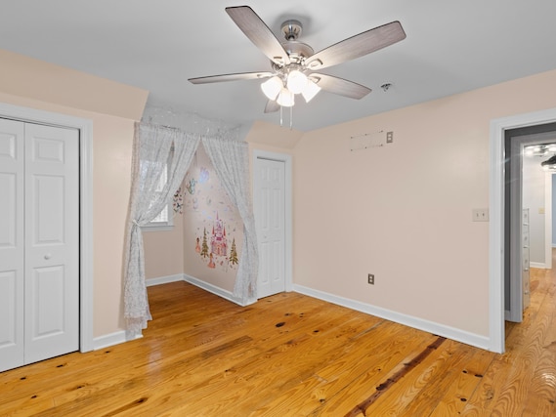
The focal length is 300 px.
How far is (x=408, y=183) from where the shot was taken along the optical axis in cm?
329

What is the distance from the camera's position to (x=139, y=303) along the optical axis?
9.33 ft

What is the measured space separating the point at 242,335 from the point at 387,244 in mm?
1882

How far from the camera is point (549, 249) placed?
6.19 meters

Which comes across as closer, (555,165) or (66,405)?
(66,405)

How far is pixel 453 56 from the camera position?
2194mm

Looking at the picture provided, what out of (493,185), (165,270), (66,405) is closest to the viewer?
(66,405)

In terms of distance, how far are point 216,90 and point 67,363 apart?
8.77 ft

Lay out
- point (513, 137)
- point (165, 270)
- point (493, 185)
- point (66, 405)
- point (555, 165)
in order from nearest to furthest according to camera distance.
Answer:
point (66, 405) < point (493, 185) < point (513, 137) < point (165, 270) < point (555, 165)

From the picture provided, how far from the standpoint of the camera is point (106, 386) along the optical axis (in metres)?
2.12

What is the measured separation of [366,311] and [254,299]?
1.41 metres

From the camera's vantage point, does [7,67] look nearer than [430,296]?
Yes

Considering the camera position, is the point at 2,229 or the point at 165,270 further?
the point at 165,270

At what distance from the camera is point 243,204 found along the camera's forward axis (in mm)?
3804

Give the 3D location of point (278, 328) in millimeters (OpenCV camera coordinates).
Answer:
(6, 1277, 3179)

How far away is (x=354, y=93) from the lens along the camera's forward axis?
206 cm

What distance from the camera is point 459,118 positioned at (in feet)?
9.63

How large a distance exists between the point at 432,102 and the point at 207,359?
10.7 ft

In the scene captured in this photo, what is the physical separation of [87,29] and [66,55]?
1.46ft

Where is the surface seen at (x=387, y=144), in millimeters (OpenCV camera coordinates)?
(1232, -729, 3440)

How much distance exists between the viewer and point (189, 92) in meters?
2.76

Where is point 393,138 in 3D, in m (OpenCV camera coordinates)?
(1.28, -0.78, 3.39)

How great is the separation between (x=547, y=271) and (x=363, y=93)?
626 centimetres
